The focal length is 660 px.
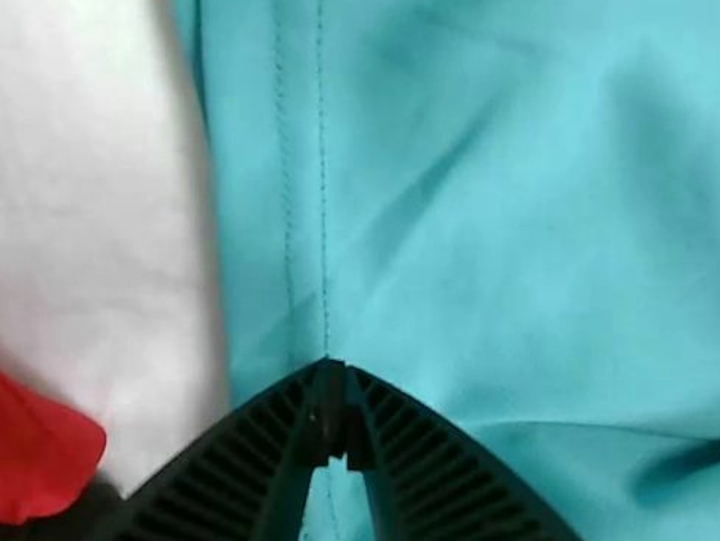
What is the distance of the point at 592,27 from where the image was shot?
0.395 ft

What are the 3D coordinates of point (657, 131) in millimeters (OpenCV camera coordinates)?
(57, -27, 128)

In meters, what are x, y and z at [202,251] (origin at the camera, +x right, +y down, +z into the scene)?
(-0.033, -0.004, 0.142)

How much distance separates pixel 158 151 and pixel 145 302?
0.109 ft

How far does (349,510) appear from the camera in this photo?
0.477ft

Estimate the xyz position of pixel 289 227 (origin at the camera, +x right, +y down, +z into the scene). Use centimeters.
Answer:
(-1.3, -0.8, 12.8)

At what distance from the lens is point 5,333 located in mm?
150

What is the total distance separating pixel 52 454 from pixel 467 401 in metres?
0.086

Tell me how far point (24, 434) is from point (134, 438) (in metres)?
0.028

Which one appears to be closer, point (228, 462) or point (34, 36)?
point (228, 462)

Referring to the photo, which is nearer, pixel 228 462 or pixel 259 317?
pixel 228 462

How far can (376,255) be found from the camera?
132mm

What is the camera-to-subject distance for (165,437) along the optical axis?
157mm

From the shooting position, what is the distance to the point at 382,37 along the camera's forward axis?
12.1cm

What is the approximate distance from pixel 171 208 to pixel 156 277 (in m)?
0.016

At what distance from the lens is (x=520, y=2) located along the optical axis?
0.118 meters

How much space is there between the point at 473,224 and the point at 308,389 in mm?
46

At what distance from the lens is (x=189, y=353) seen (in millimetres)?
149

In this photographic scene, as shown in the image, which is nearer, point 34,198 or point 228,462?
point 228,462

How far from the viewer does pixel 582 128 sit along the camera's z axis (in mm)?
128

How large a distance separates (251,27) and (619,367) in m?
0.100
